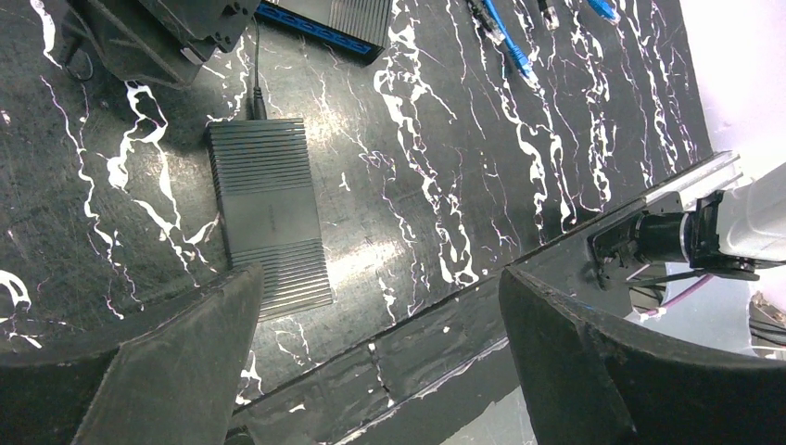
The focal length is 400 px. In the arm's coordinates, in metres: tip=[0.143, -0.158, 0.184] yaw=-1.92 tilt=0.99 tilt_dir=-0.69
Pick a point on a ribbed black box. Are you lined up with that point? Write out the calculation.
Ribbed black box: pixel (270, 218)
Where the gripper would land if lowered straight down: (283, 256)
Error right in the image ≈ -0.010 m
Error up in the image ≈ 0.027 m
Image right, in the arm's axes = (cos(yaw), sin(yaw)) = (cos(-1.92), sin(-1.92)) = (-0.342, -0.940)
Image up, in the arm's axes = (-sin(yaw), cos(yaw)) = (0.940, -0.342)
Move = error right × image right + error up × image up = -0.010 × (-0.342, -0.940) + 0.027 × (0.940, -0.342) = (0.029, 0.000) m
New position = tip + move = (0.143, -0.158) + (0.029, 0.000) = (0.172, -0.158) m
Length of the move = √(0.029² + 0.000²) = 0.029 m
Lined up (within 0.02 m)? 0.029 ≥ 0.02, so no
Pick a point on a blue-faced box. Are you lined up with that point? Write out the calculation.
Blue-faced box: pixel (325, 19)
Where the gripper would land if lowered straight down: (283, 256)
Error right in the image ≈ 0.029 m
Error up in the image ≈ 0.180 m
Image right, in the arm's axes = (cos(yaw), sin(yaw)) = (cos(-1.92), sin(-1.92)) = (-0.342, -0.940)
Image up, in the arm's axes = (-sin(yaw), cos(yaw)) = (0.940, -0.342)
Move = error right × image right + error up × image up = 0.029 × (-0.342, -0.940) + 0.180 × (0.940, -0.342) = (0.159, -0.089) m
New position = tip + move = (0.143, -0.158) + (0.159, -0.089) = (0.302, -0.247) m
Length of the move = √(0.159² + (-0.089)²) = 0.182 m
Lined up (within 0.02 m)? 0.182 ≥ 0.02, so no
